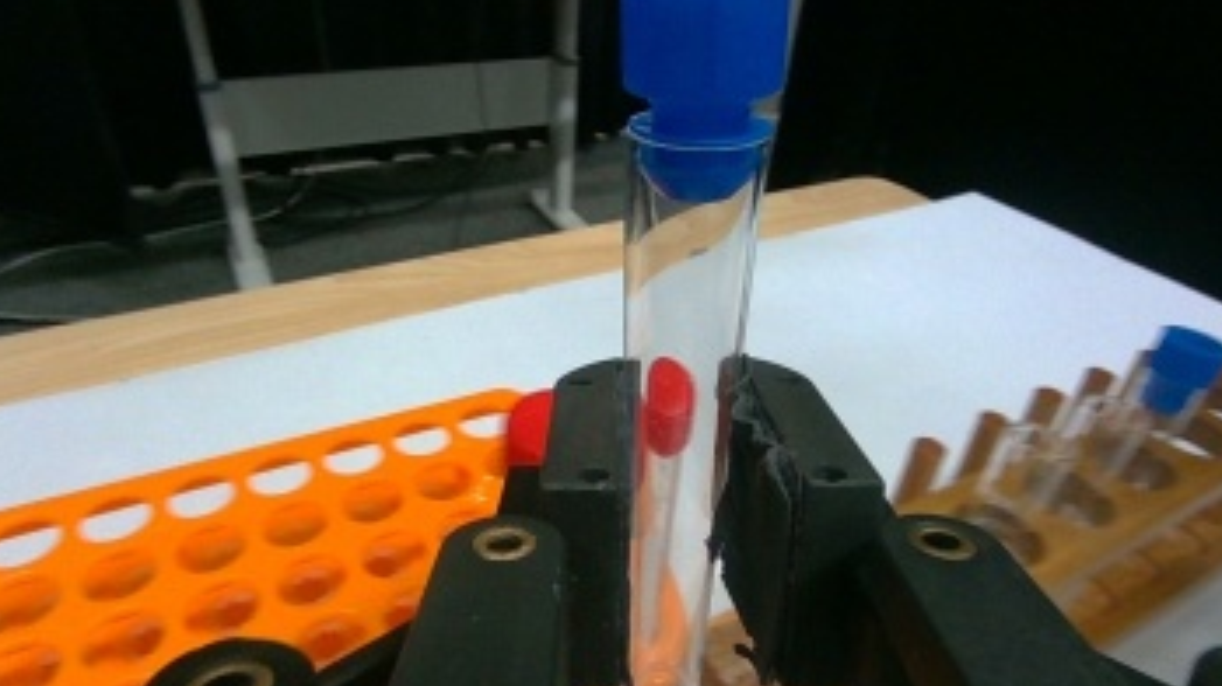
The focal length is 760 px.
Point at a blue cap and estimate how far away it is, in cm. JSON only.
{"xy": [1192, 355], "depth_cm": 19.0}
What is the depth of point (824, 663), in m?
0.08
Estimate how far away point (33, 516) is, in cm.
21.2
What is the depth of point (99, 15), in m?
1.63
